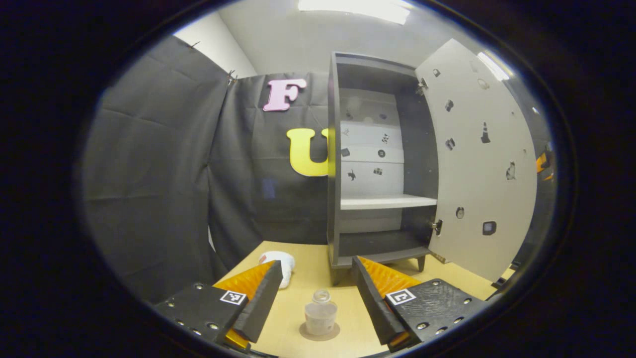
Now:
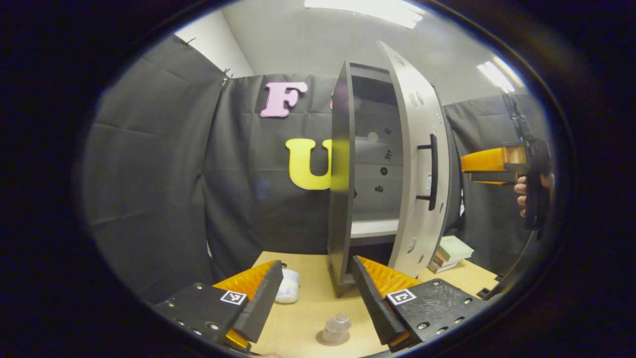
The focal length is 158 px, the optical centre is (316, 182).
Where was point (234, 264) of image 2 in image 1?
[235, 253]
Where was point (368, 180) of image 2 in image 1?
[366, 163]
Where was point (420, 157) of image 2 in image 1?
moved
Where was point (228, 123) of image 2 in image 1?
[233, 118]
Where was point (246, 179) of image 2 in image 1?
[249, 168]
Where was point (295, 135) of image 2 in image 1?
[296, 126]
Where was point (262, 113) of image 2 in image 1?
[265, 108]
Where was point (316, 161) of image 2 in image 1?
[316, 149]
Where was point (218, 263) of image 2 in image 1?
[219, 253]
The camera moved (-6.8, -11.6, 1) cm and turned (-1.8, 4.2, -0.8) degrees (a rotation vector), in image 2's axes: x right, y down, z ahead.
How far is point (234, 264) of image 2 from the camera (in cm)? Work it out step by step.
In image 1: (235, 253)
Lens distortion: too large to triangulate
Depth by eye ≈ 85.3 cm
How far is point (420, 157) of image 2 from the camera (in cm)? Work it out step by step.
In image 1: it moved, so can't triangulate
Depth by eye ≈ 21.7 cm
